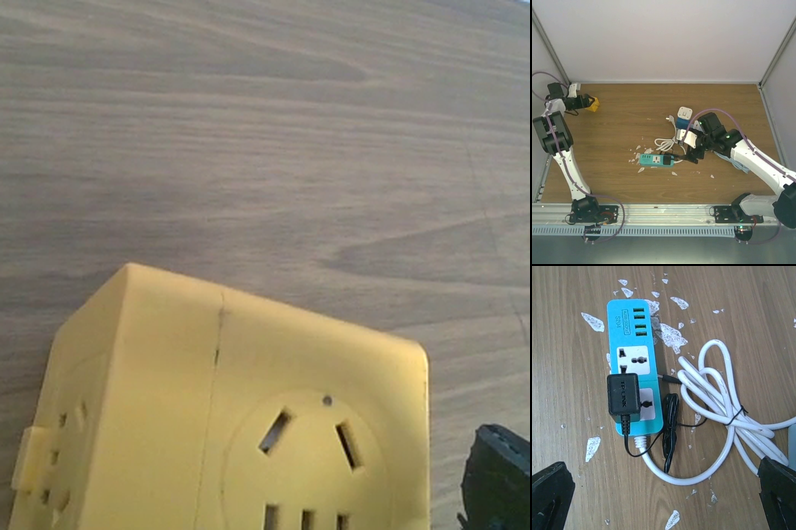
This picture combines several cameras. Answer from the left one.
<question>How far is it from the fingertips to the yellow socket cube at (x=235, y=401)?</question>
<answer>1.3 cm</answer>
